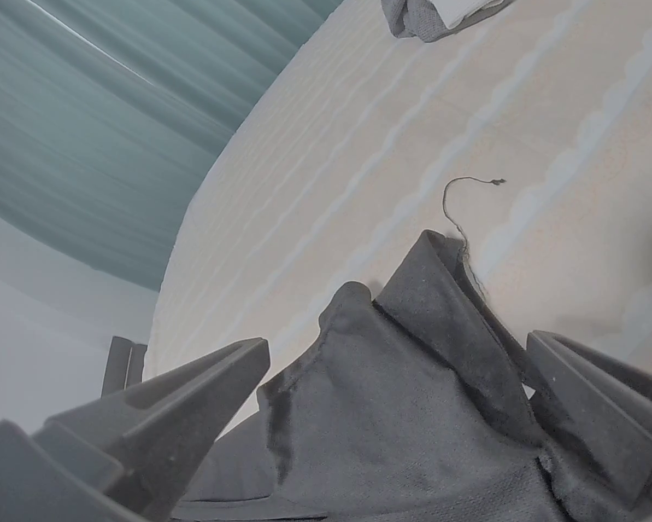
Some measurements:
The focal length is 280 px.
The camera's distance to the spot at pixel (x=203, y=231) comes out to seven hundred seventy-six millimetres.
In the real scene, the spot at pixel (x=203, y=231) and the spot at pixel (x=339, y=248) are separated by six hundred thirty-six millimetres, point to point.
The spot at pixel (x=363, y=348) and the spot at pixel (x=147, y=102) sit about one thousand seven hundred twenty-six millimetres from each other.
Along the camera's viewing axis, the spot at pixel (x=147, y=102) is one thousand two hundred eighty-six millimetres out.
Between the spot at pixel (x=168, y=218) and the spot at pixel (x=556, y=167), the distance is two thousand one hundred thirty-five millimetres.
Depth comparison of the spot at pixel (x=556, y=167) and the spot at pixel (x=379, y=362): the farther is the spot at pixel (x=379, y=362).
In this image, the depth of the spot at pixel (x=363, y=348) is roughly one hundred seventy-two millimetres.
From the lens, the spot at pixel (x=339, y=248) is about two hundred forty-eight millimetres away.
